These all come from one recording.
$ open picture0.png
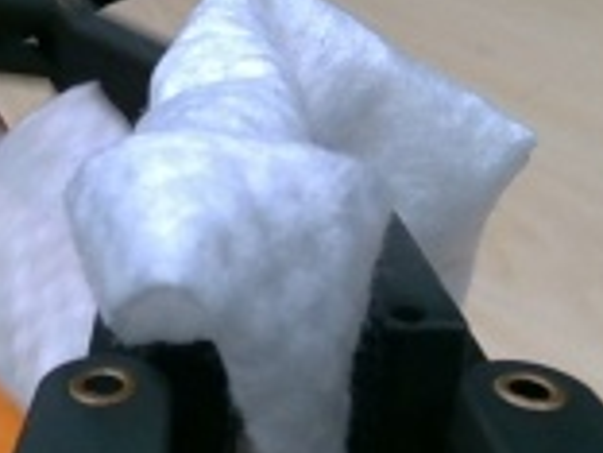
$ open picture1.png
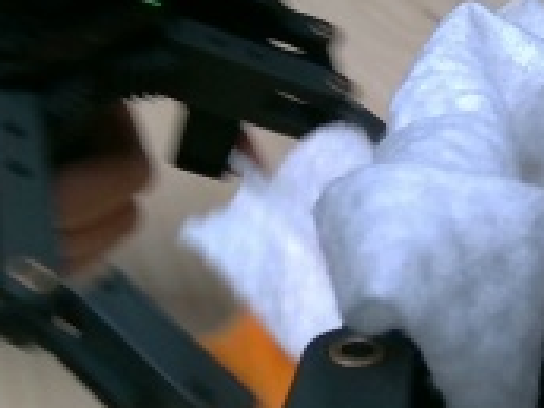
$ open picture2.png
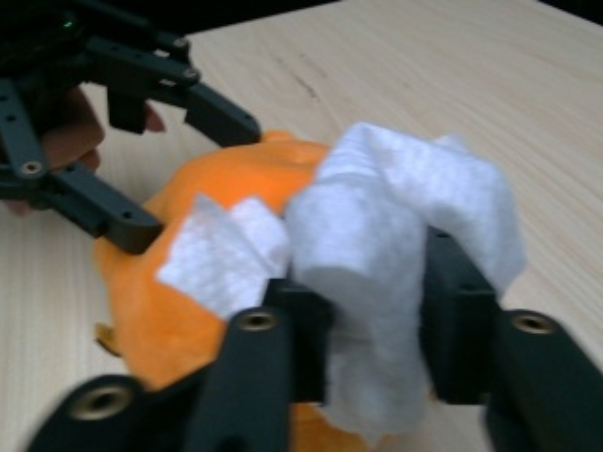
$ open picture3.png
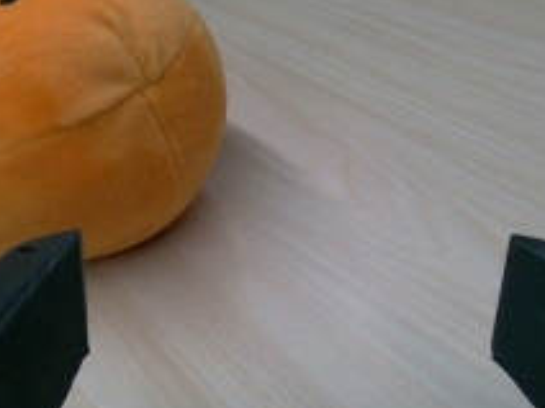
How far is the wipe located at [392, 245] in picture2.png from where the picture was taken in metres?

~0.076 meters.

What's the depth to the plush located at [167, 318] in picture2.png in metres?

~0.106 meters.

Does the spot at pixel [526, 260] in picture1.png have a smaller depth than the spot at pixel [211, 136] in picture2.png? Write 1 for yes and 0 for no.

1

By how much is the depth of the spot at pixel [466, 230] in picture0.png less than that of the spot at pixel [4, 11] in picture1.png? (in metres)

0.056 meters.

